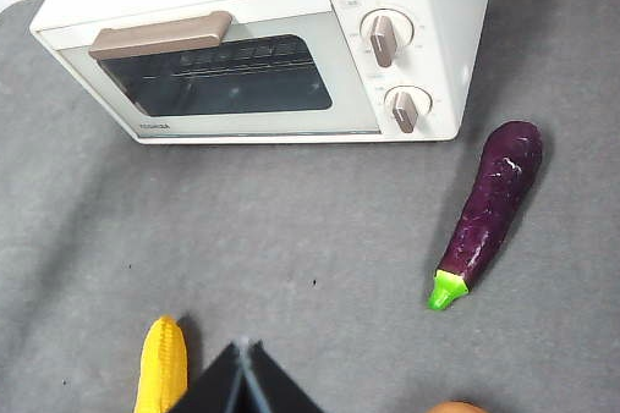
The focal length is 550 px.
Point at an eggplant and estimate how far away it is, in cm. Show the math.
Location: (511, 158)
Opposite edges: (456, 298), (525, 122)
Size in pixels = √((525 − 456)² + (298 − 122)²) = 189 px
True size ≈ 15.2 cm
Distance = focal length × true size ÷ size in pixels = 550 × 15.2 ÷ 189 = 44.2 cm
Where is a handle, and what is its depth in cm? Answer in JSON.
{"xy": [202, 31], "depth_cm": 41.4}
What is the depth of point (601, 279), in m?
0.398
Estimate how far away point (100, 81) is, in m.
0.562
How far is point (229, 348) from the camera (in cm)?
12.5
